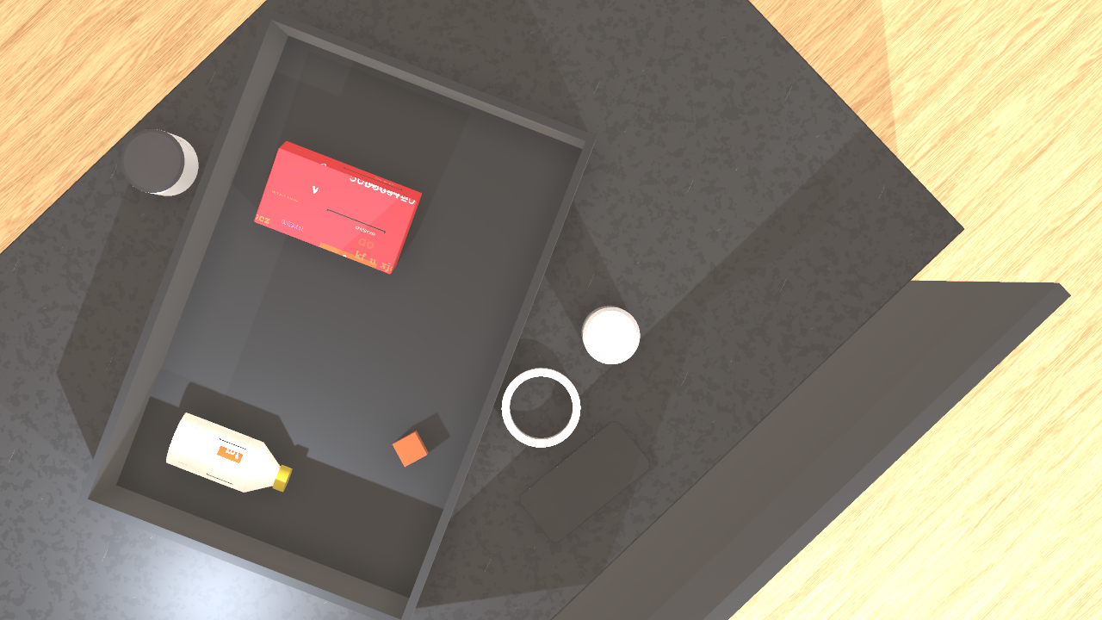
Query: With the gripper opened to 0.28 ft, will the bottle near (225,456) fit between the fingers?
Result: yes
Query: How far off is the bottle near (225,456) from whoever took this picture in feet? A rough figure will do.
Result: 9 ft
